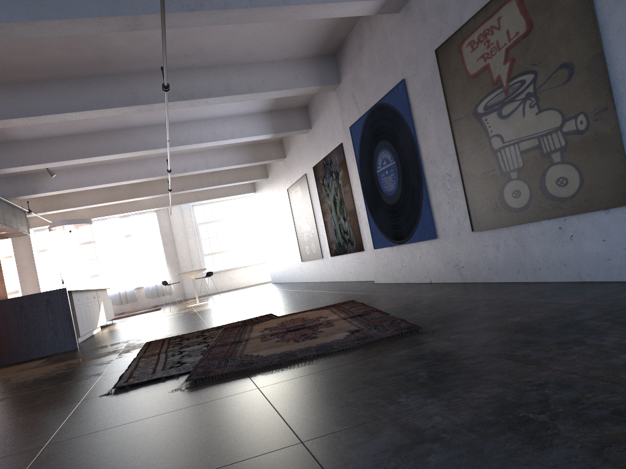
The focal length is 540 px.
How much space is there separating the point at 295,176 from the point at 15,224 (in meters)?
6.87

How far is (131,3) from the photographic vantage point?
5550mm

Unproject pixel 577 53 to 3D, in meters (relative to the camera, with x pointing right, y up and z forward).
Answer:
(1.88, 1.50, 4.21)

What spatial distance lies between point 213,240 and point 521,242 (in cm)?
1875

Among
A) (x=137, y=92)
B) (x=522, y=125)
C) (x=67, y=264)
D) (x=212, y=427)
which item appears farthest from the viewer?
(x=67, y=264)

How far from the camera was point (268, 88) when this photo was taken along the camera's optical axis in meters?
8.87

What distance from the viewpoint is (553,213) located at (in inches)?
189

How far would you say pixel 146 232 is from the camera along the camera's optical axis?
71.4 feet

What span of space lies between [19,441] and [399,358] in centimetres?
214

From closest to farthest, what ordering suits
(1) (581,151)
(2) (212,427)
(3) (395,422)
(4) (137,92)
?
1. (3) (395,422)
2. (2) (212,427)
3. (1) (581,151)
4. (4) (137,92)

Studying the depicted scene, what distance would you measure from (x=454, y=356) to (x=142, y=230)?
67.8ft

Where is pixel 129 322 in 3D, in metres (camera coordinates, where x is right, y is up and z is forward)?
(-4.96, -1.83, 13.04)

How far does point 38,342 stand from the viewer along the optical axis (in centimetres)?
816

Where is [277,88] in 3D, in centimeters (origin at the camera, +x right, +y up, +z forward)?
(-96, 260, 892)

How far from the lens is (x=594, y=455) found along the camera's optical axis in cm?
144

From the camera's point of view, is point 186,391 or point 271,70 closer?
point 186,391

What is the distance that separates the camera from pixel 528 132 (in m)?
4.93

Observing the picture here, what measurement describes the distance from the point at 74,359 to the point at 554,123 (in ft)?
20.1

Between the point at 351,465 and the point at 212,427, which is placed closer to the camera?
the point at 351,465

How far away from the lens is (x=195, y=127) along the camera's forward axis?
11.3 metres

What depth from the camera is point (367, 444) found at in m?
1.86

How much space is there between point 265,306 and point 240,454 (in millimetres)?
7134

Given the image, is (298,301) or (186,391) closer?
(186,391)
